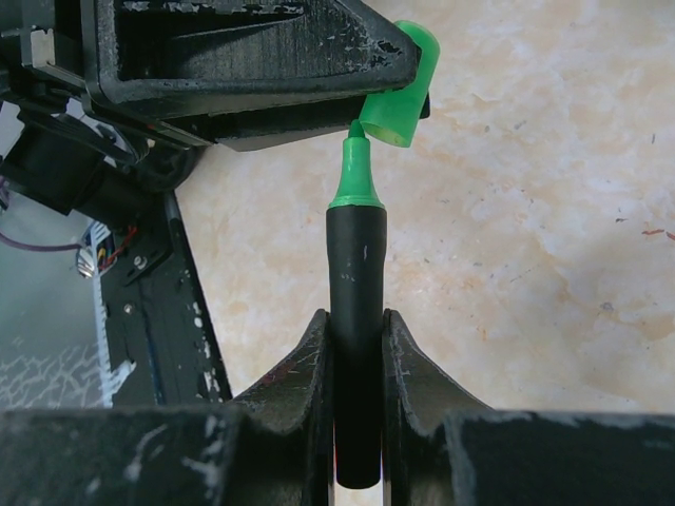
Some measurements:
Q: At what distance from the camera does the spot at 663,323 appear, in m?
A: 0.238 meters
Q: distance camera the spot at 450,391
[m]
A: 0.082 meters
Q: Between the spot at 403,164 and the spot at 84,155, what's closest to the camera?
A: the spot at 403,164
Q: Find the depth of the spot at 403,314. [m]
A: 0.326 meters
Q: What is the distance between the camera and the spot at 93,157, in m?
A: 0.468 meters
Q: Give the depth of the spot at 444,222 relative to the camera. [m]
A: 0.338 meters
